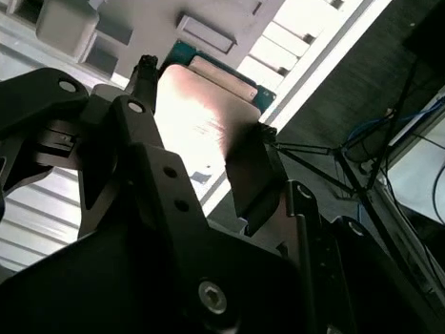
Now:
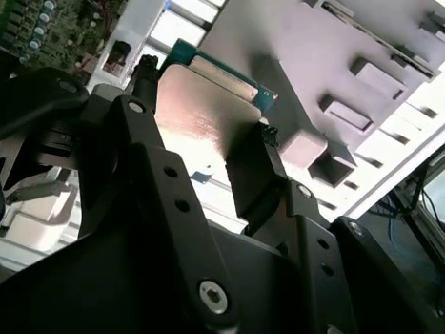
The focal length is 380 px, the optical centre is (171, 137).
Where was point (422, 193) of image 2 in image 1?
[380, 172]
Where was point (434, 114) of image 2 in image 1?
[313, 38]
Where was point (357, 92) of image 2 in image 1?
[216, 7]
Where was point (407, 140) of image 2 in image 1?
[287, 72]
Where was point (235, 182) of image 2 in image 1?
on the gripper
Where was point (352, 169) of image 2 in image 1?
hidden
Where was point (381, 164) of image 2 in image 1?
hidden
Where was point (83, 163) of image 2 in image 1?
on the gripper
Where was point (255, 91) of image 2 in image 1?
moved
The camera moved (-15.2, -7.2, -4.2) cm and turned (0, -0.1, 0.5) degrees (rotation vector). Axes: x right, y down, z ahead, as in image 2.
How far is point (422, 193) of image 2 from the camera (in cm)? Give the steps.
Match in image 1: (380, 172)
Lens distortion: small
Without the rotation = (380, 172) rotated by (0, 0.1, -0.5) degrees = (381, 170)
Parallax in x = 381 − 422 = -41 px
Pixels from centre = 381 − 171 = 210 px
Depth = (focal length × move right − pixels from centre × move ahead) / parallax = (380 × (-15.2) − 210 × (-4.2)) / (-41) = (-5776 − (-882)) / (-41) = -4894 / (-41) = 119.4 cm
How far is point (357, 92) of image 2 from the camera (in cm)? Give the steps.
Match in image 1: (216, 7)
Lens distortion: small
Without the rotation = (216, 7) rotated by (0, 0.1, -0.5) degrees = (216, 7)
Parallax in x = 216 − 357 = -141 px
Pixels from centre = 216 − 171 = 45 px
Depth = (focal length × move right − pixels from centre × move ahead) / parallax = (380 × (-15.2) − 45 × (-4.2)) / (-141) = (-5776 − (-189)) / (-141) = -5587 / (-141) = 39.6 cm
